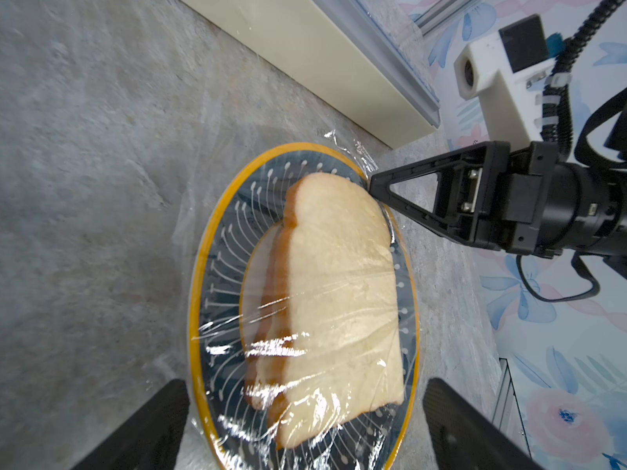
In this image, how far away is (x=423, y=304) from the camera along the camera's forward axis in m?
0.342

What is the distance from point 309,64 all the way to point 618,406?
0.758 meters

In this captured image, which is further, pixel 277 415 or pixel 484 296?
pixel 484 296

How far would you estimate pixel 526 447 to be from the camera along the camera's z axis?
586 millimetres

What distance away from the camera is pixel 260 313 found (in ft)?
0.378

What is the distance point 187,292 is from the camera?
13.5 centimetres

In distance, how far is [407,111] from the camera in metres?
0.280

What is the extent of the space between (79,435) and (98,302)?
0.046 metres

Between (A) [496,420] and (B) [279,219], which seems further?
(A) [496,420]

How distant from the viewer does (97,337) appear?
0.347ft

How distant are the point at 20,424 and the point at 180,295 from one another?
0.212ft

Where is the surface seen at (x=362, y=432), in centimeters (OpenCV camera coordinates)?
(2.7, 10.4, 14.7)

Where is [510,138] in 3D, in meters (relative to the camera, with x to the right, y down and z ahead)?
(0.141, -0.065, 0.194)

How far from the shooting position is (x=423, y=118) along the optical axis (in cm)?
29.6

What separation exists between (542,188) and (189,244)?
0.690 feet

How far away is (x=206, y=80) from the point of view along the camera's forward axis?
165 mm

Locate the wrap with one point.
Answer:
[283, 346]
